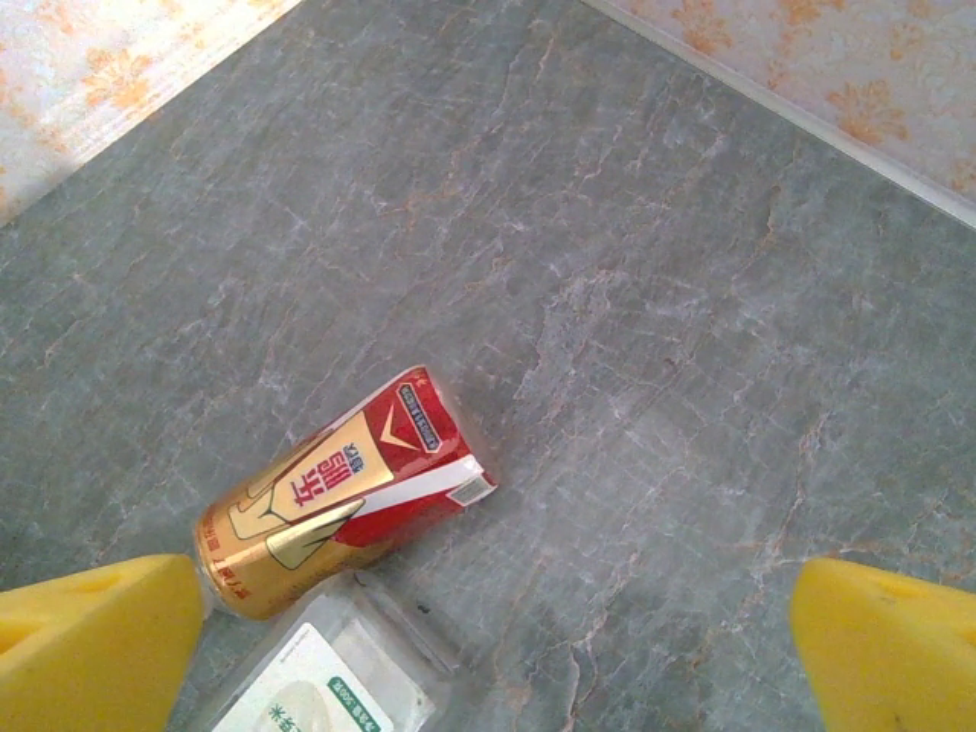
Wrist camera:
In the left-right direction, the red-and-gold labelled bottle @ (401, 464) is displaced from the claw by 4.2 cm to the left.
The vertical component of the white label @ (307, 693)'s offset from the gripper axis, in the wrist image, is 16.5 cm down.
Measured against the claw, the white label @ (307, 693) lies left.
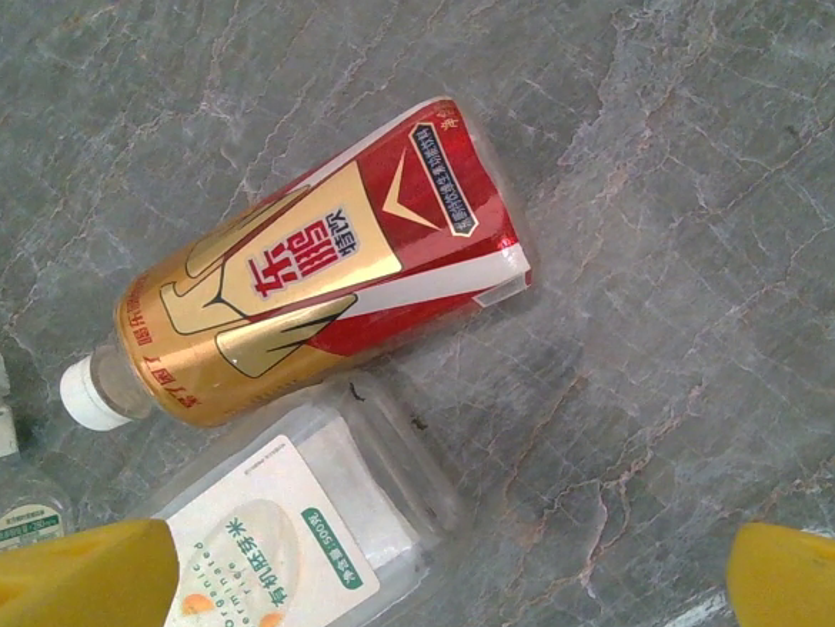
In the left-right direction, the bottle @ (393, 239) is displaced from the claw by 1.8 cm to the left.
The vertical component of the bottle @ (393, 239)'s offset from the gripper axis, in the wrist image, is 2.5 cm up.
